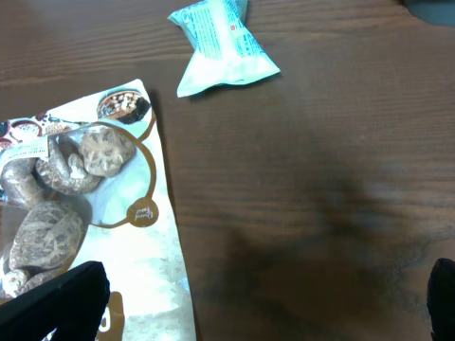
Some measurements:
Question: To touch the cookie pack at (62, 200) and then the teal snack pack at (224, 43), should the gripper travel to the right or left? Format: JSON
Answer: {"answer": "right"}

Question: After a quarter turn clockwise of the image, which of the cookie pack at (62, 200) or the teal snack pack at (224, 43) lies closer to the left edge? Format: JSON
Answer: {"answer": "the cookie pack"}

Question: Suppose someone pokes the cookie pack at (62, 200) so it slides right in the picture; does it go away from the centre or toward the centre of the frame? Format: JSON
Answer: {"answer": "toward the centre"}

